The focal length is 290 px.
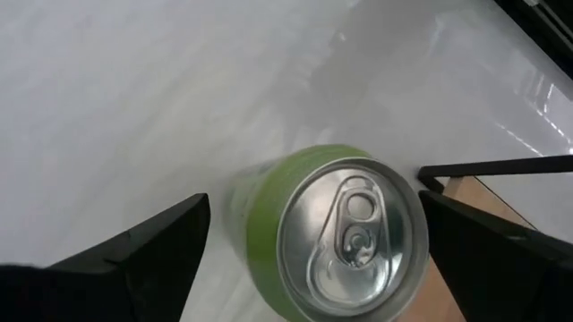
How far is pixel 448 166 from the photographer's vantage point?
218mm

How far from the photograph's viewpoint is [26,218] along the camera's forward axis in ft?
0.544

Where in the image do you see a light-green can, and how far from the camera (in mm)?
[348, 237], 85 mm

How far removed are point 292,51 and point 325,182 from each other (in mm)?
167

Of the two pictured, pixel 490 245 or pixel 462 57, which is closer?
pixel 490 245

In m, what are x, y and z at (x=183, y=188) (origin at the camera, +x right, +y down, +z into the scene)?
(-0.069, 0.017, 0.193)

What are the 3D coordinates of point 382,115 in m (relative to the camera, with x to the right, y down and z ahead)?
(0.081, -0.039, 0.244)

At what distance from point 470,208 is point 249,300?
0.537 feet

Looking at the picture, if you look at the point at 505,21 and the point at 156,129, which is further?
the point at 505,21

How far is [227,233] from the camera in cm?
20.0

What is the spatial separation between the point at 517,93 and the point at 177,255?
0.355 m

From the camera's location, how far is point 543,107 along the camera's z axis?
30.5 centimetres

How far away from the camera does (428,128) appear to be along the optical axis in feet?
0.846

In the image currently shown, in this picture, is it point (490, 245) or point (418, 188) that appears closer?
point (490, 245)

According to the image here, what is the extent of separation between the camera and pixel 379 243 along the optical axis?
0.290 ft

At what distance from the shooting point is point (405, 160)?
248 mm

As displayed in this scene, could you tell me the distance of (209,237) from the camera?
0.195 meters

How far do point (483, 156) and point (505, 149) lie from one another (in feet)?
0.099
